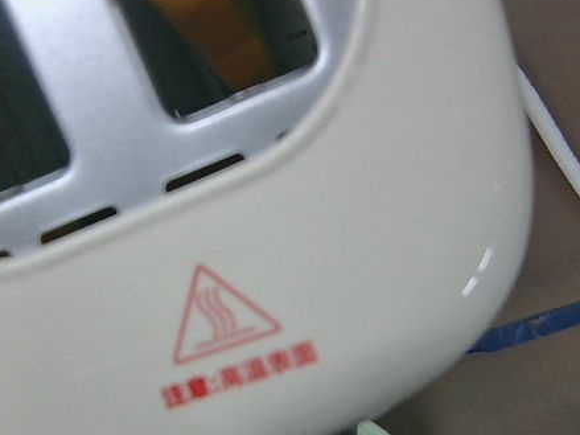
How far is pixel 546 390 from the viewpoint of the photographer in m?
0.255

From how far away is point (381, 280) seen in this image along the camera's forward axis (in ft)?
0.312

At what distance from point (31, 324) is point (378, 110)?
0.064 meters

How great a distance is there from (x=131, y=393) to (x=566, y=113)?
0.687 feet

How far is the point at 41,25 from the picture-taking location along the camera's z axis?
0.096 meters

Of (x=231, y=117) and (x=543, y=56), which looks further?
(x=543, y=56)

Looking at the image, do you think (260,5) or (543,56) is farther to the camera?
(543,56)

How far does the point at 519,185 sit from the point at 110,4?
0.070m

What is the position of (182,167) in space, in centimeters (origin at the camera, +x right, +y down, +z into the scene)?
(-1.7, -0.8, 9.8)

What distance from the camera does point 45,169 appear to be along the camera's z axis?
5.07 inches

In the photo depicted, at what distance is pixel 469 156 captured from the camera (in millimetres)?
94

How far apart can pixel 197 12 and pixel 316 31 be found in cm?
2.2

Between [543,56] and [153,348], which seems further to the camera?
[543,56]

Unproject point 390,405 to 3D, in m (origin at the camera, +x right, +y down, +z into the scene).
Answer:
(0.017, 0.032, 0.104)

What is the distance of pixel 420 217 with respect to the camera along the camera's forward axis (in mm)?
94

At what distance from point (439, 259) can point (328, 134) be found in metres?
0.026

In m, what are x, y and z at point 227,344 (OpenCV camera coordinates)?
(-0.010, 0.020, 0.096)

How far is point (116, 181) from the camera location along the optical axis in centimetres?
9.9

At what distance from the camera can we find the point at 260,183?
0.094 meters

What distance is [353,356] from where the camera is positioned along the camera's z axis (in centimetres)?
9.6
